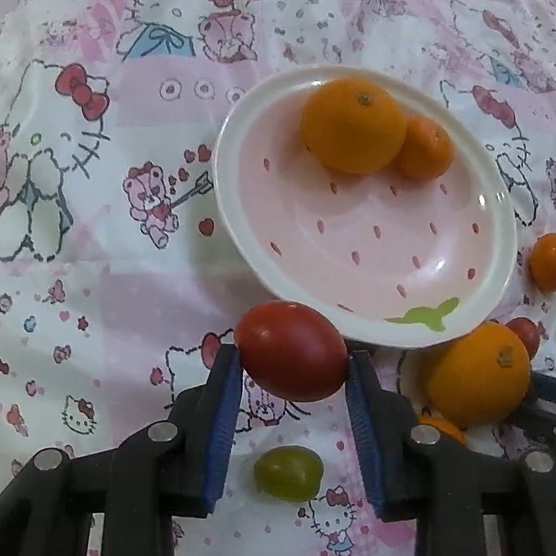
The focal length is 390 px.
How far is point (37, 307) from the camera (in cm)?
16.0
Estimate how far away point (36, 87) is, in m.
0.185
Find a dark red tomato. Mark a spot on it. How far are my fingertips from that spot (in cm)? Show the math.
Where the fingertips would meet: pixel (291, 363), depth ~ 13.1 cm
Dark red tomato: pixel (291, 348), depth ~ 11.3 cm
Forward = object depth - fingertip depth = 11.3 - 13.1 = -1.8 cm
Right of the fingertips ~ 0.0 cm
Down from the fingertips ~ -0.9 cm
Straight-line distance = sqrt(forward**2 + right**2 + down**2) = sqrt((-1.8)**2 + 0.0**2 + (-0.9)**2) = 2.0 cm
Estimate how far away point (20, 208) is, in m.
0.172
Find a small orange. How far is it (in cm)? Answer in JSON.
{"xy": [351, 120], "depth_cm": 20.5}
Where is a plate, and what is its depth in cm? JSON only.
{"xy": [403, 263], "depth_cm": 23.2}
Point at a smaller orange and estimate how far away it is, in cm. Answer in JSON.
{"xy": [424, 157], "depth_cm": 23.4}
